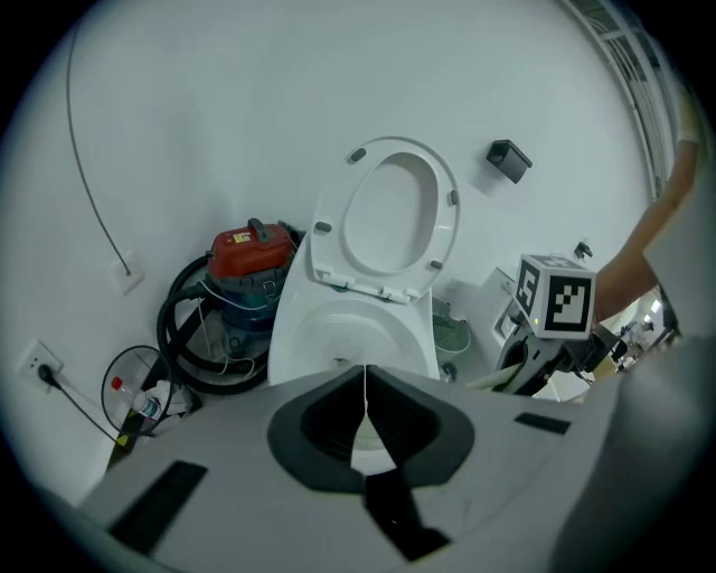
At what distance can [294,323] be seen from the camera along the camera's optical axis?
1.113 feet

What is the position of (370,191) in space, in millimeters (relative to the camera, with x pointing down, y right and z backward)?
(-227, 21, -386)

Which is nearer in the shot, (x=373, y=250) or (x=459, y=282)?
(x=373, y=250)

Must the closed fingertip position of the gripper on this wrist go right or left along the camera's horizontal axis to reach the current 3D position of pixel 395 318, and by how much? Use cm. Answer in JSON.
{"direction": "right", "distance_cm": 8.7}

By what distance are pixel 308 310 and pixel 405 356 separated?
29.6 cm

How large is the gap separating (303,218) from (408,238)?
533mm

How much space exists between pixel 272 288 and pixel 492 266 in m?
1.15

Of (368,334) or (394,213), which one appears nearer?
(394,213)

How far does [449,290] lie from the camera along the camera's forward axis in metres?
0.98

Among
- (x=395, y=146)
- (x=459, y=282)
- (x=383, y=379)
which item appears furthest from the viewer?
(x=459, y=282)

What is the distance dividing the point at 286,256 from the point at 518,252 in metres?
1.24

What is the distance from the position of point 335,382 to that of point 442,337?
97.8 centimetres

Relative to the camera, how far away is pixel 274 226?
58.6 centimetres

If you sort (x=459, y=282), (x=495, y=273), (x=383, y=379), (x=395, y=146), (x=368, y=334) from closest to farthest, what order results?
(x=383, y=379), (x=395, y=146), (x=368, y=334), (x=495, y=273), (x=459, y=282)

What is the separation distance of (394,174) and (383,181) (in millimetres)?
37

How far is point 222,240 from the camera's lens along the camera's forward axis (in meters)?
0.45

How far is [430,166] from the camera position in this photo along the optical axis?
352 mm

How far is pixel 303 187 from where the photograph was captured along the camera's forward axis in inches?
26.10

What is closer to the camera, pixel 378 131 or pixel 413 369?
pixel 413 369

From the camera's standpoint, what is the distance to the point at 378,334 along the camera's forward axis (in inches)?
19.77

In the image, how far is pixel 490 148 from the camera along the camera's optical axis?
0.52 metres

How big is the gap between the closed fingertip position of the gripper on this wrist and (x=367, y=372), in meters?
0.01

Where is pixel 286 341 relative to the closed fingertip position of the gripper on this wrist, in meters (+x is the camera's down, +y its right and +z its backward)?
(0.060, -0.155, -0.193)

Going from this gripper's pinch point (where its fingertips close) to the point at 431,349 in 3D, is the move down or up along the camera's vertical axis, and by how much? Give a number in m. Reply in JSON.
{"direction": "down", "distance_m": 0.122}

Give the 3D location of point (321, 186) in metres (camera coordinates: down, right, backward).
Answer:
(-0.423, -0.177, -0.662)

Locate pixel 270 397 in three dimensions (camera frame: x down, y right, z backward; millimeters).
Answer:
(52, -42, -63)

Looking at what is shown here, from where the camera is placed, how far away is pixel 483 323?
69.2cm
